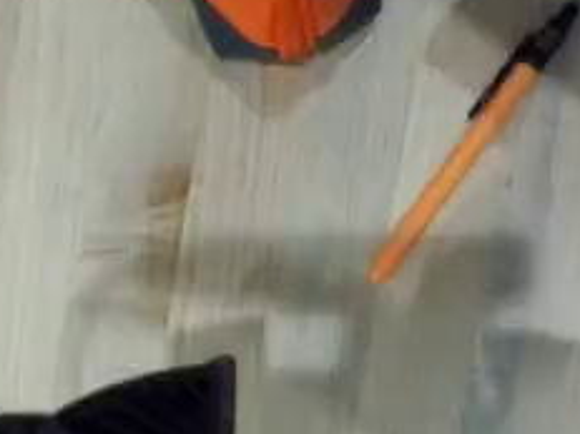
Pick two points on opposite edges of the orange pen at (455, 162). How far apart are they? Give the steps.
Real size ≈ 14.8 cm
Edge pixels: (369, 281), (571, 3)
Size in the image = sqrt((571 - 369)^2 + (281 - 3)^2) = 344 px
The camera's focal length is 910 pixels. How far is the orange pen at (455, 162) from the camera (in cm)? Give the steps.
Depth = focal length * real size / size in the image = 910 * 14.8 / 344 = 39.2 cm
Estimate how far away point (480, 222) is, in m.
0.405
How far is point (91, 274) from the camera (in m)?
0.423
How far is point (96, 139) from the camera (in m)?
0.421
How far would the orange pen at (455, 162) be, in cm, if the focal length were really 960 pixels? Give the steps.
Depth = focal length * real size / size in the image = 960 * 14.8 / 344 = 41.3 cm
